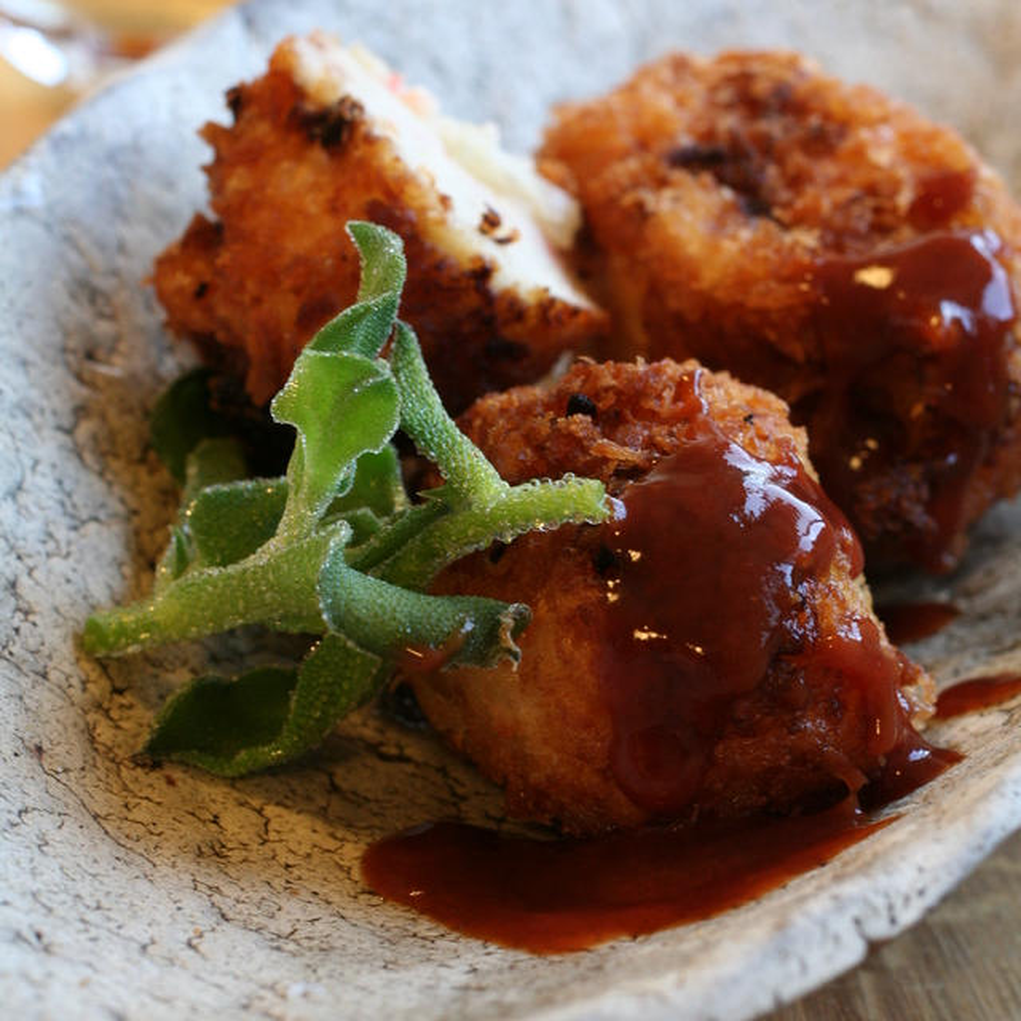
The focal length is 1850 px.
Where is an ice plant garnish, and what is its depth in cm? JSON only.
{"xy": [327, 538], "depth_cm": 16.8}
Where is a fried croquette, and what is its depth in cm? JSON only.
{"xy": [675, 614], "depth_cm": 17.1}
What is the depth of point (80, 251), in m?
0.231
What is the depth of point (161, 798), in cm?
18.3
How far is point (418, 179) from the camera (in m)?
0.211
